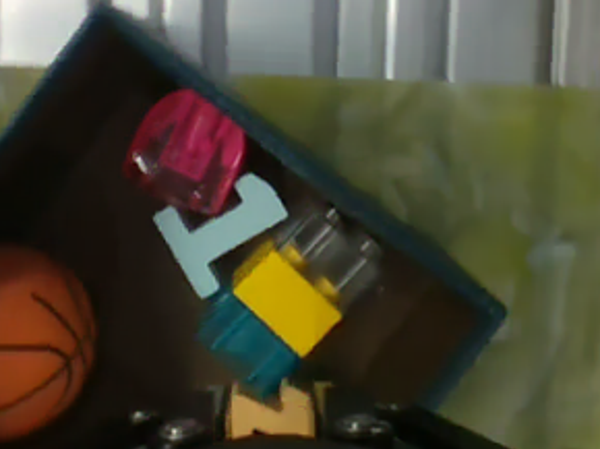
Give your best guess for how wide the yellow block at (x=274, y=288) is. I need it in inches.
about 0.7in
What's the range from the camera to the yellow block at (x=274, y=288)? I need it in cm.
about 29.5cm
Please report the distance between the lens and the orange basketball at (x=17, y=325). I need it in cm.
about 27.0cm
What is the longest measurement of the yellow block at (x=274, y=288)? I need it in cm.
about 3.0cm
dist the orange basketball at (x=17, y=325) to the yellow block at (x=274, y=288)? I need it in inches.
about 3.1in
